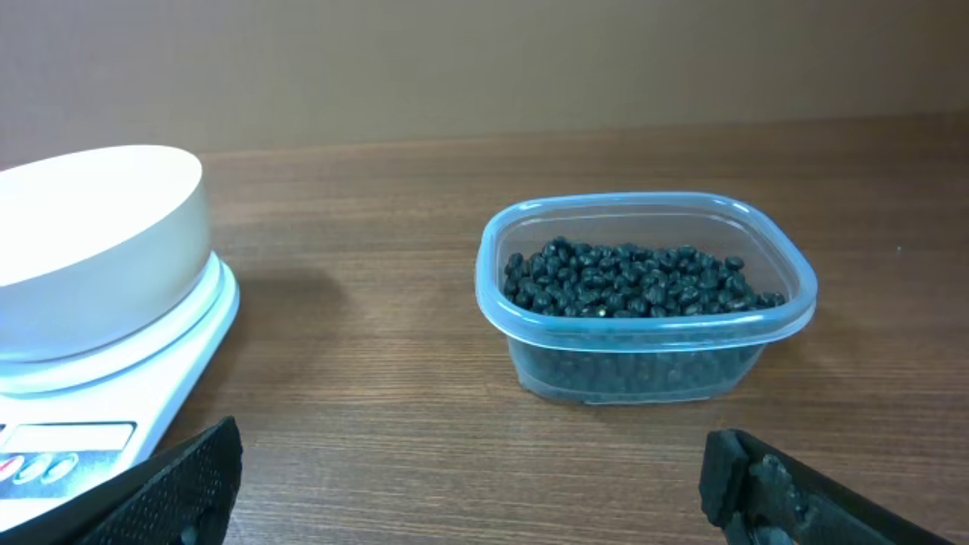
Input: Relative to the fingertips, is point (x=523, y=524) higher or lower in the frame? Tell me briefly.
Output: In the frame, point (x=523, y=524) appears lower than the fingertips.
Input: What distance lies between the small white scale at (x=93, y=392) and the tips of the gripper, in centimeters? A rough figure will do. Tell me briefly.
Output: Close to 27 centimetres.
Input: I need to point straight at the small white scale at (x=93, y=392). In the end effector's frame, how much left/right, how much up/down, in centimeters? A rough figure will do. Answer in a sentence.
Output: It's 21 centimetres left and 10 centimetres down in the gripper's frame.
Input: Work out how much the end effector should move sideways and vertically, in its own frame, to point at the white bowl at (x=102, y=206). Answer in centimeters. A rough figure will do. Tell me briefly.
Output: Shift 27 centimetres left and 3 centimetres down.
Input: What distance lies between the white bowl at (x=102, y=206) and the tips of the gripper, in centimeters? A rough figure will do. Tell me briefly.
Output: Close to 37 centimetres.
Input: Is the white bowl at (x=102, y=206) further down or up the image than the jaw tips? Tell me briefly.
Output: The white bowl at (x=102, y=206) is further up in the image.
